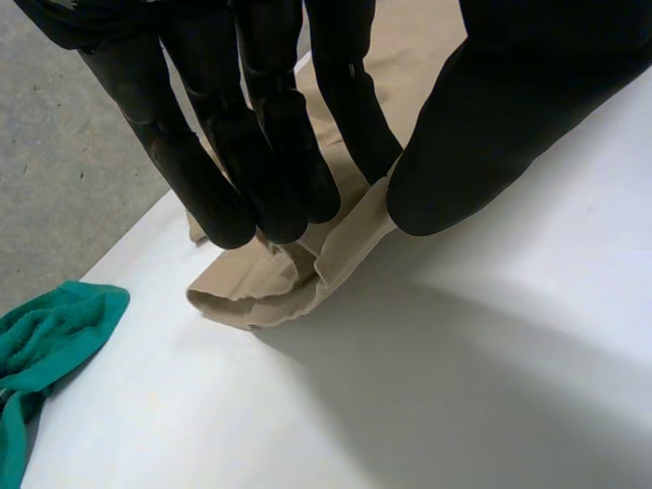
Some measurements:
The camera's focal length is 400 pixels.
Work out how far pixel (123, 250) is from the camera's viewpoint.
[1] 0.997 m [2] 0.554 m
[2] 0.554 m
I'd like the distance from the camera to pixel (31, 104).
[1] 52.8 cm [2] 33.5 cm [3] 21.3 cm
[1] 52.8 cm
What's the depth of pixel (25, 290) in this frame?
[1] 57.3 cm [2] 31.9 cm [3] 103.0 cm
[1] 57.3 cm
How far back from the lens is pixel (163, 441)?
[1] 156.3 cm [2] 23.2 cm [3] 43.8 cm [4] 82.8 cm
[2] 23.2 cm
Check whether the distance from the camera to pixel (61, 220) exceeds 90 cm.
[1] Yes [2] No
[2] No
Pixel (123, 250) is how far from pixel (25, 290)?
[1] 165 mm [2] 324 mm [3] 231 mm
[1] 165 mm
